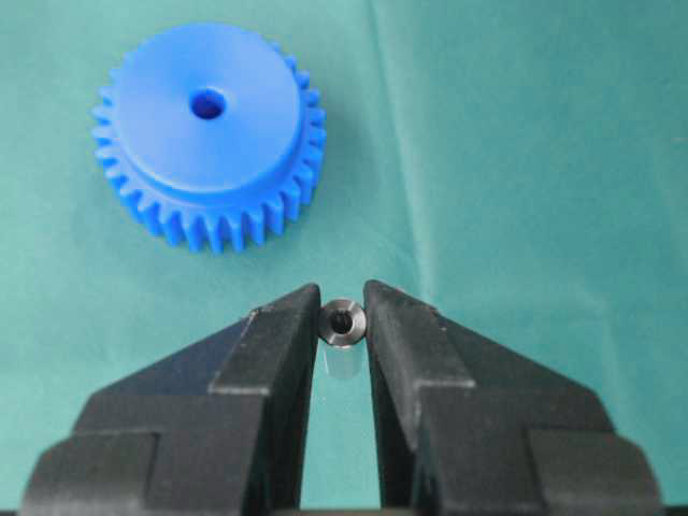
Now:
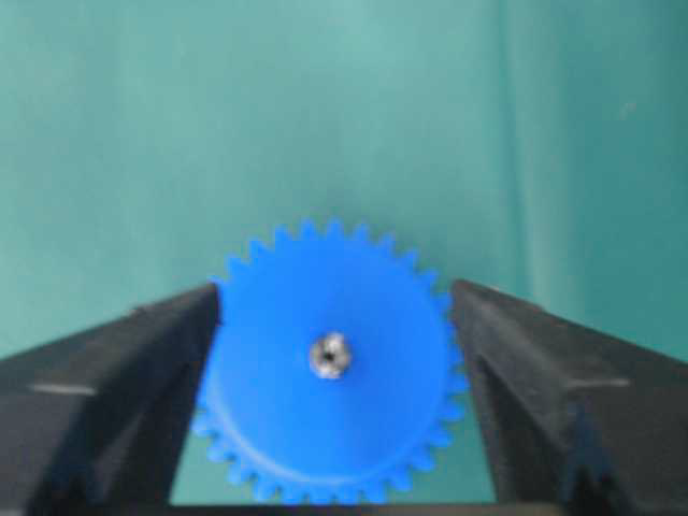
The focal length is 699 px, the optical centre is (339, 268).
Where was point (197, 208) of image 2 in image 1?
out of view
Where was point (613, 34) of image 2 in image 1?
out of view
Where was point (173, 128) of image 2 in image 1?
out of view
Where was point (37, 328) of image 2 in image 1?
out of view
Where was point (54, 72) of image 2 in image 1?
out of view
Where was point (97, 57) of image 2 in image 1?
out of view
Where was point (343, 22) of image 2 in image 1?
out of view
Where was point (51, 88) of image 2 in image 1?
out of view
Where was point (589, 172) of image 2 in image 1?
out of view
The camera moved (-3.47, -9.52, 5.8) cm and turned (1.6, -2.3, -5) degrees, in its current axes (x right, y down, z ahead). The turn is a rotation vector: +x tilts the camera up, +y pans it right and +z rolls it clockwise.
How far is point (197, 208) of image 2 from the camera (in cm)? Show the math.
Same point in image 1: out of view, so can't triangulate
Depth by eye: about 23.0 cm
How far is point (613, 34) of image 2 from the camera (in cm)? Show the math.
Same point in image 1: out of view, so can't triangulate
Depth by eye: about 25.1 cm
